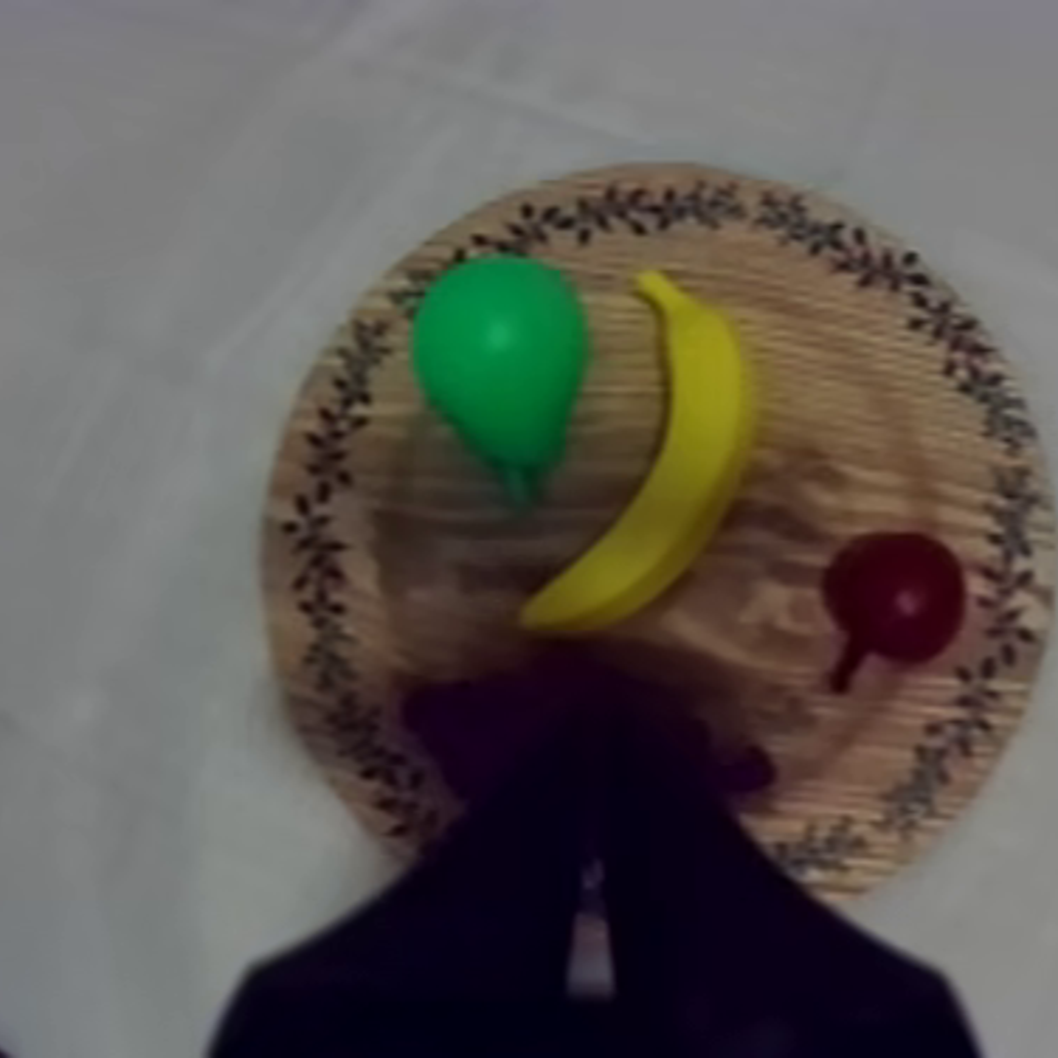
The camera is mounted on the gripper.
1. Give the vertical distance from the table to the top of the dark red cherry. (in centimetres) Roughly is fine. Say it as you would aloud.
Four centimetres.
